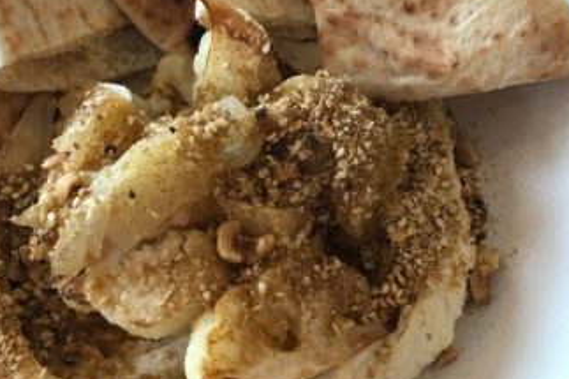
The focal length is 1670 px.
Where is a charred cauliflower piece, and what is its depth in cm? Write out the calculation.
Pixel: (155, 185)
Endpoints: (50, 263), (252, 111)
Size in pixels = √((252 − 50)² + (263 − 111)²) = 253 px
Real size ≈ 6.3 cm
Distance from the camera = focal length × real size ÷ size in pixels = 1670 × 6.3 ÷ 253 = 41.6 cm
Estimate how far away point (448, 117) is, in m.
0.47
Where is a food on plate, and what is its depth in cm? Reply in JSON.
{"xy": [185, 141], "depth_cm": 41.4}
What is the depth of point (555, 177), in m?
0.44
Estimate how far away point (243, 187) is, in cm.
42.1
